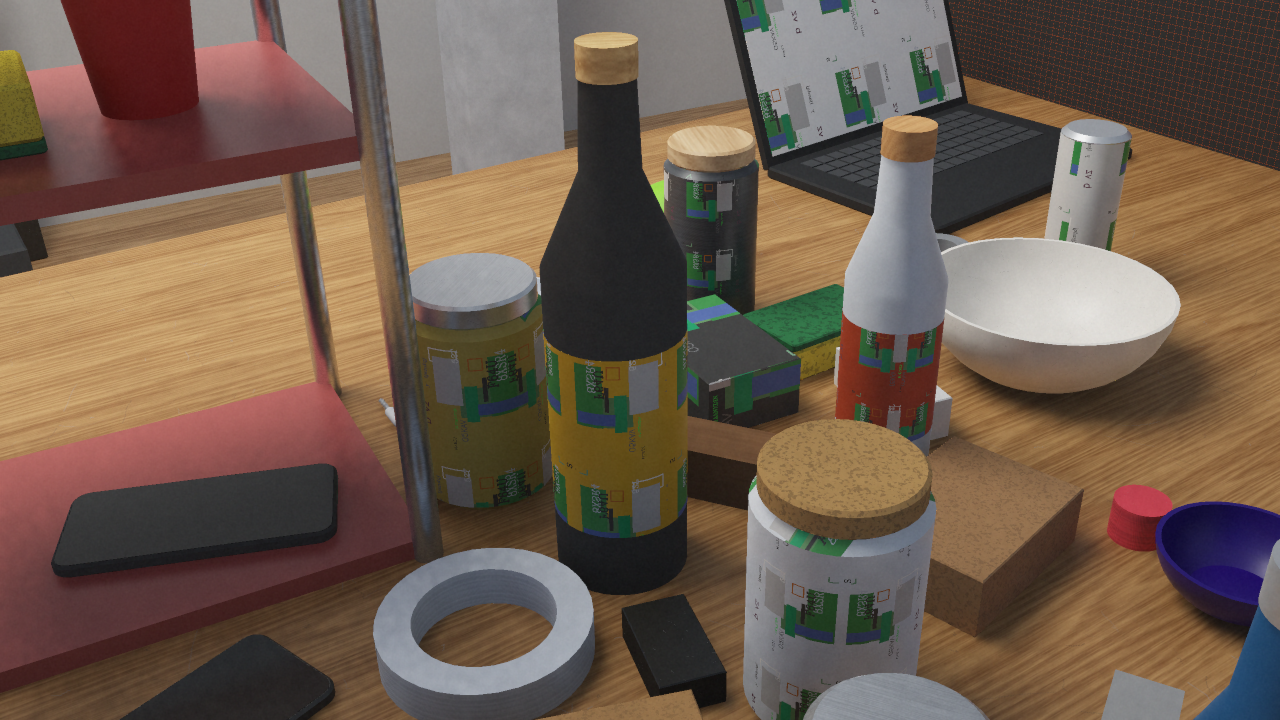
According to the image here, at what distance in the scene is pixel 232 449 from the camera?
79.4 cm

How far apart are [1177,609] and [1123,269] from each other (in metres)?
0.329

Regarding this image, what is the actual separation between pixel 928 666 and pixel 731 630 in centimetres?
10.4

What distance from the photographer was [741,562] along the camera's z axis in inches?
27.62

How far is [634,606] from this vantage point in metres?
0.638

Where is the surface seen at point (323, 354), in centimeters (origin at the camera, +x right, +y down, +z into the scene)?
(-22.4, -0.4, 85.5)

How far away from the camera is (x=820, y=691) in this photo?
1.817 ft

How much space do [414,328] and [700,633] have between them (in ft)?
0.715

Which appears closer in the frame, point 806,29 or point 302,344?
point 302,344

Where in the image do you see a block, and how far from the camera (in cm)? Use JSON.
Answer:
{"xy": [673, 650], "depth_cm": 60.8}

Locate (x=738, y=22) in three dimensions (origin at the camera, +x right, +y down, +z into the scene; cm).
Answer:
(9.9, -33.9, 121.5)

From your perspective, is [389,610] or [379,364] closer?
[389,610]

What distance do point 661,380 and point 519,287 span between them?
12.8cm

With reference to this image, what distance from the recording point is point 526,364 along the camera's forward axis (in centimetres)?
71.2

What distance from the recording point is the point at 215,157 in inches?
22.12

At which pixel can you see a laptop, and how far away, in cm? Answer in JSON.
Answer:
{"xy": [866, 79], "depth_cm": 132.1}

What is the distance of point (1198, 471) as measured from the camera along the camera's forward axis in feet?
2.536

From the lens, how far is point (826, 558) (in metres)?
0.517

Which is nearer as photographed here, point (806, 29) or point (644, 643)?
point (644, 643)
